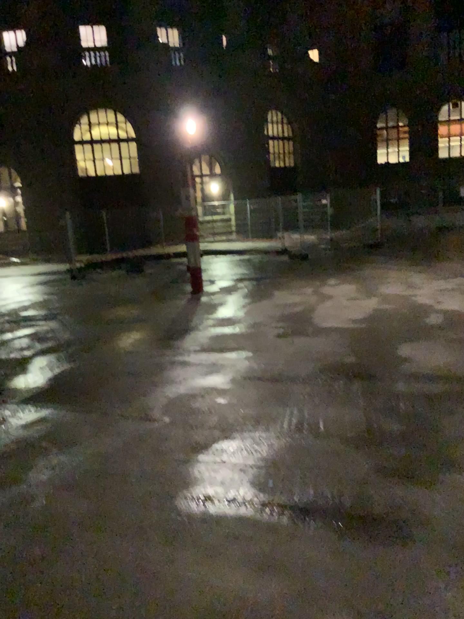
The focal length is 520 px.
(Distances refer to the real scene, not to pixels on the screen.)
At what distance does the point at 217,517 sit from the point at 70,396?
2.32 m

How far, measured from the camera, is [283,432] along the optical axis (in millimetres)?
3324

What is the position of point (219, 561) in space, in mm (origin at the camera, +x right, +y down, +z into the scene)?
(-45, 1050, 2096)

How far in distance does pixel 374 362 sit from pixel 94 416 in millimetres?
2477

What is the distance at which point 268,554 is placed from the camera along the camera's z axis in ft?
6.97

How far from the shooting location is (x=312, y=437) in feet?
10.6

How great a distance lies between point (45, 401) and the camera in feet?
13.9

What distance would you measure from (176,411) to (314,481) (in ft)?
4.64

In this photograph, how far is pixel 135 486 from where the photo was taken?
2.76m

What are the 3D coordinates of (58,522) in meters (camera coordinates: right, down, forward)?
(-0.83, 1.05, 2.47)

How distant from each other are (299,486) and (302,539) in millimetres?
451

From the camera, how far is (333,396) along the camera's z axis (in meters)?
3.93

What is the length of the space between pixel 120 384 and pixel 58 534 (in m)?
2.23

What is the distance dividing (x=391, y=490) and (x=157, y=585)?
1.23 m

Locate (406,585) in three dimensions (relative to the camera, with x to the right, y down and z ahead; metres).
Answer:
(0.64, 1.04, 1.89)

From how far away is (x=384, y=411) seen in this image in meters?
3.56

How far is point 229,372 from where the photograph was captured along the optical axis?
470 centimetres

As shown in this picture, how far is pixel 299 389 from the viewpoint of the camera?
13.6 ft
